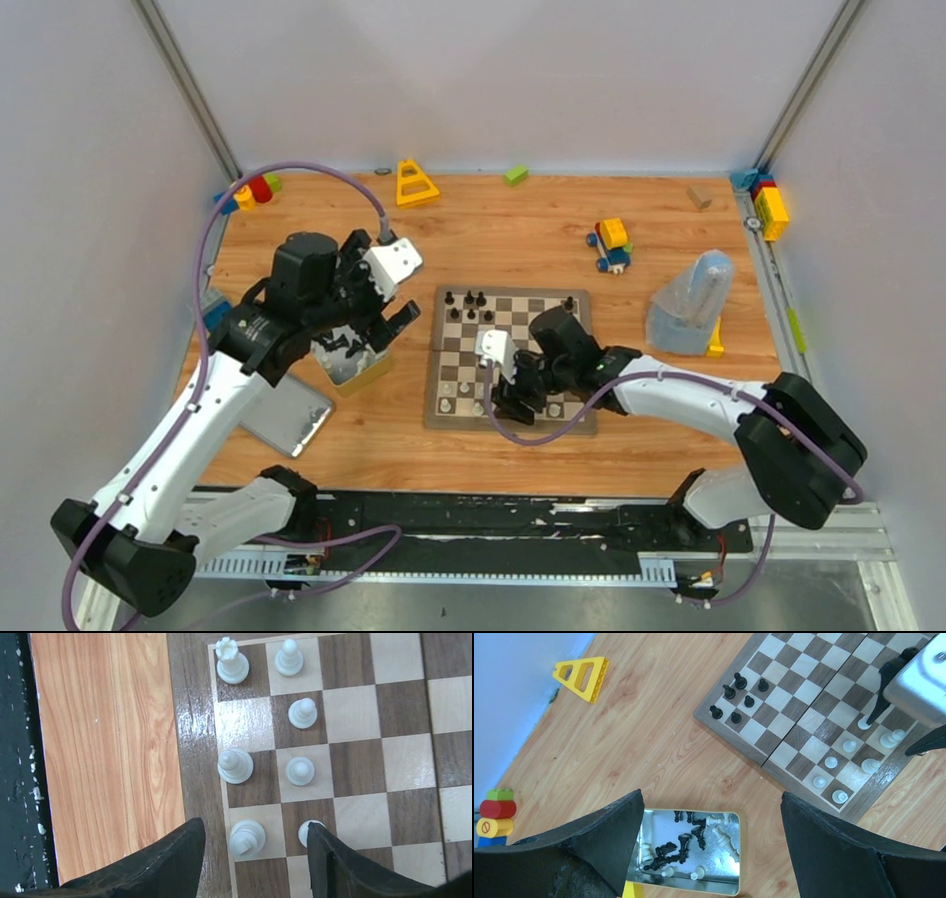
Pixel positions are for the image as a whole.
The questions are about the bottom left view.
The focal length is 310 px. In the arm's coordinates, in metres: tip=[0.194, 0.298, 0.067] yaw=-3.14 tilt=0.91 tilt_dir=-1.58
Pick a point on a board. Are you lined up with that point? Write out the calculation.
Board: at (397, 725)
Spot straight below the gripper: (256, 823)
Gap right in the image ≈ 0.080 m
Gap up in the image ≈ 0.055 m
Image right, in the arm's axes = (cos(yaw), sin(yaw)) = (cos(-3.14), sin(-3.14)) = (-1.000, -0.002)
Image up, in the arm's axes = (-sin(yaw), cos(yaw)) = (0.002, -1.000)
Move = gap right × image right + gap up × image up = 0.080 × (-1.000, -0.002) + 0.055 × (0.002, -1.000) = (-0.080, -0.055) m
Goal = tip + move = (0.194, 0.298) + (-0.080, -0.055) = (0.114, 0.243) m
Distance to move = √((-0.080)² + (-0.055)²) = 0.097 m
Lined up (within 0.02 m)? 0.097 ≥ 0.02, so no
